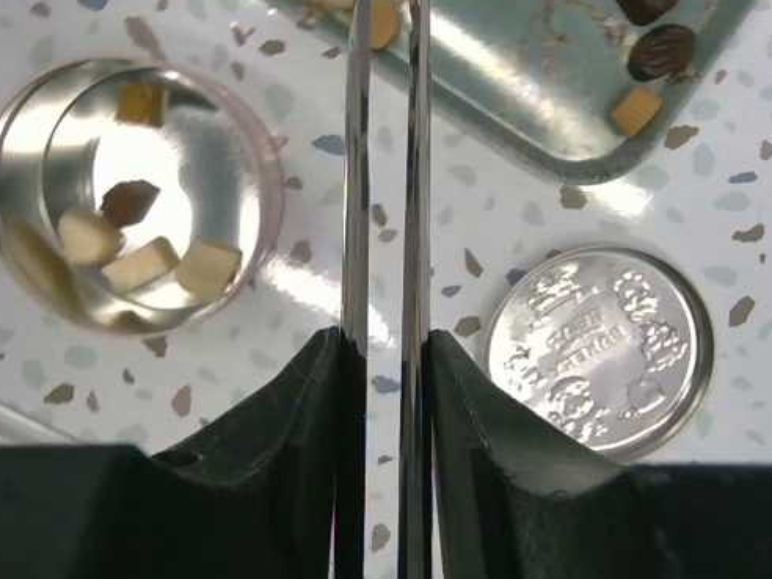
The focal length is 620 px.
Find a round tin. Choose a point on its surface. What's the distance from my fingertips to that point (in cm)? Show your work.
Where the fingertips would meet: pixel (384, 344), depth ≈ 14.9 cm
Round tin: pixel (129, 190), depth ≈ 33.7 cm
Forward = object depth − fingertip depth = 33.7 − 14.9 = 18.8 cm
Right of the fingertips ≈ -14.2 cm
Down from the fingertips ≈ -6.1 cm
Straight-line distance = √(forward² + right² + down²) = √(18.8² + (-14.2)² + (-6.1)²) = 24.3 cm
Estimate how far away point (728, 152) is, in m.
0.352
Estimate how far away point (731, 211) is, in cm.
35.9
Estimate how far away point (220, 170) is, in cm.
34.4
